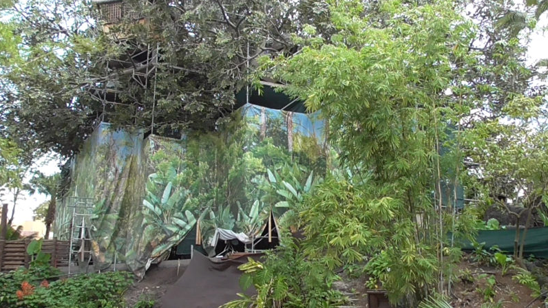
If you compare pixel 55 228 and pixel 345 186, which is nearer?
pixel 345 186

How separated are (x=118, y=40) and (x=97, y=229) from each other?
19.5 ft

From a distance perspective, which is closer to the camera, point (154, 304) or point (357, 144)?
point (357, 144)

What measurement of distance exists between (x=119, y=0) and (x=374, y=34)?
12022 mm

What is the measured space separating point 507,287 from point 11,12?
1483 centimetres

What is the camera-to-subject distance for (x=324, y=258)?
7062 millimetres

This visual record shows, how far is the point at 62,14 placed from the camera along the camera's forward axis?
16.0 metres

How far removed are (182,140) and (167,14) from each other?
3.92 metres

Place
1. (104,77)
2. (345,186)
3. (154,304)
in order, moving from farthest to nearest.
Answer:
(104,77) → (154,304) → (345,186)

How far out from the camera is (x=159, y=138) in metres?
15.3

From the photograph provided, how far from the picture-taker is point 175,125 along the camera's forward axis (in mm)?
15203

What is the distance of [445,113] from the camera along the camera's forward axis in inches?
303

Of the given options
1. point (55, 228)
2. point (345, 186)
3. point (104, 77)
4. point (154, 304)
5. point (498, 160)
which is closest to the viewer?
point (345, 186)

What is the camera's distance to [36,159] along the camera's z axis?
21830 mm

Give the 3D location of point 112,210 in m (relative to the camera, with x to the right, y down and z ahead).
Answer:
(-5.07, 1.78, 15.54)

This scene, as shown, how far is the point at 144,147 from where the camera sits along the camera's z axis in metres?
15.6

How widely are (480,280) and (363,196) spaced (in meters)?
4.60

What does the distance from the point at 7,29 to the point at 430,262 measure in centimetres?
1025

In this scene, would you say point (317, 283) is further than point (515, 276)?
No

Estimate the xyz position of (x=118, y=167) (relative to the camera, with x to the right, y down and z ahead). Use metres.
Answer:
(-5.03, 0.43, 16.02)

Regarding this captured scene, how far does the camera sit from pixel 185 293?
10.8m

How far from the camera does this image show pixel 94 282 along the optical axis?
1171cm

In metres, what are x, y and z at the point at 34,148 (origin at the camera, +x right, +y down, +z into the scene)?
(-9.17, -0.23, 19.00)
